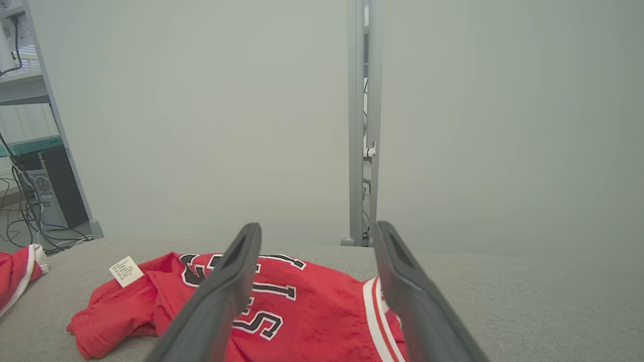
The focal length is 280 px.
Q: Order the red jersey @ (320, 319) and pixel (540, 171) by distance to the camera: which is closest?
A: the red jersey @ (320, 319)
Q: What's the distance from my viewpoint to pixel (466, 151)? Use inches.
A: 25 in
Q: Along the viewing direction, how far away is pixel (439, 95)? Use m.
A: 0.62 m
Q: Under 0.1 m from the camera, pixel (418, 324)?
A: yes
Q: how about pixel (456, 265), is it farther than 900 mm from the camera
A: no
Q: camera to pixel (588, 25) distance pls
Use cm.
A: 51 cm
